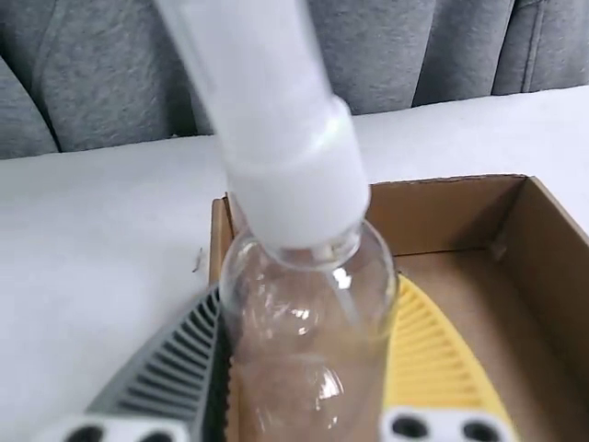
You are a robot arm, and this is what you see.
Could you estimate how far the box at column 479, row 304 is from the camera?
22.8cm.
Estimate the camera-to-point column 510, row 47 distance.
37.4cm.
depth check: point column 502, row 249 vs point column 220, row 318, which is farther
Point column 502, row 249.
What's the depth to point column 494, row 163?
32.8cm.
